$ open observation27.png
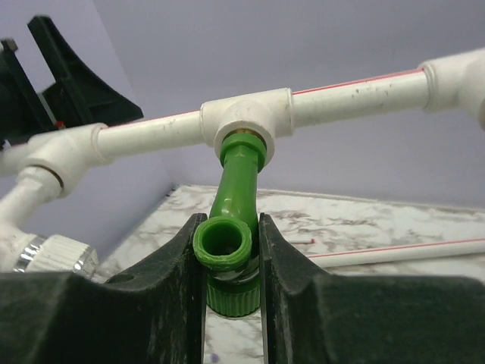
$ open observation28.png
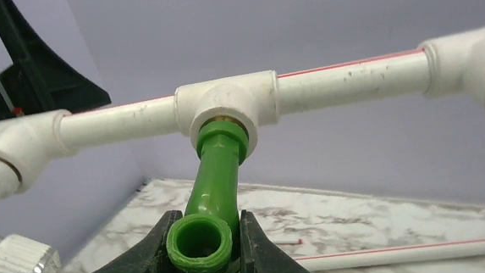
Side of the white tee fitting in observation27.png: left.
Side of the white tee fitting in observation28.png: left.
